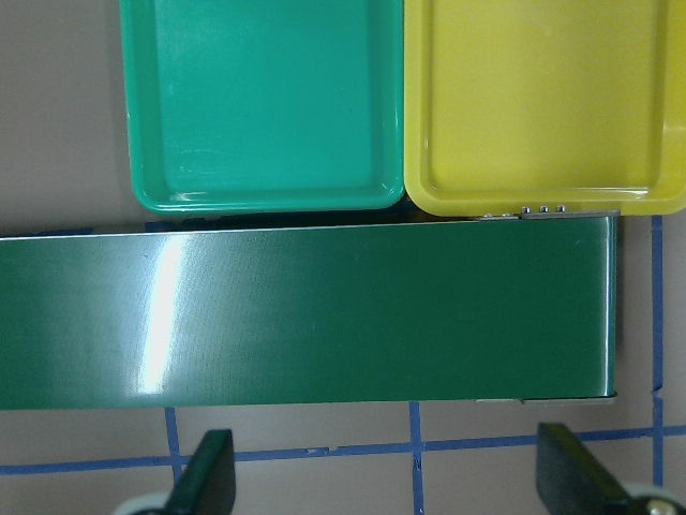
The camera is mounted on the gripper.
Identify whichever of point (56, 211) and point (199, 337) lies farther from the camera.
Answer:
Of point (56, 211) and point (199, 337), the one sitting further away is point (56, 211).
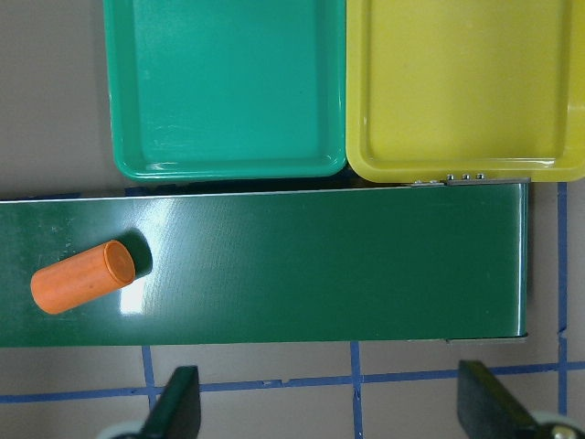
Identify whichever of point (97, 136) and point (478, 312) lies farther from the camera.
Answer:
Of point (97, 136) and point (478, 312), the one sitting further away is point (97, 136).
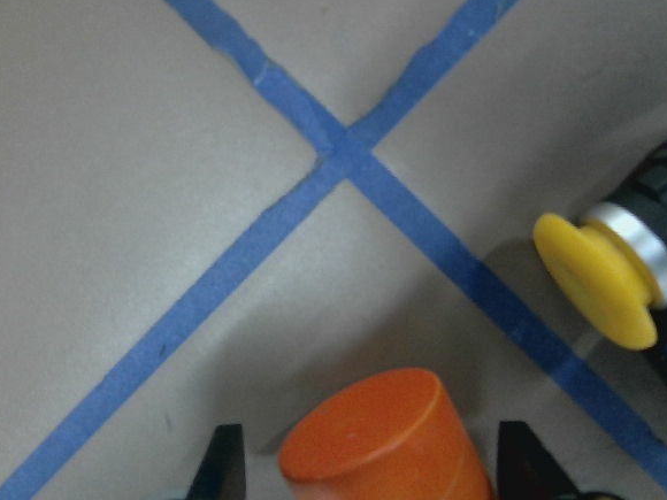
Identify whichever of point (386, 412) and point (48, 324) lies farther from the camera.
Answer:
Of point (386, 412) and point (48, 324), the one sitting further away is point (48, 324).
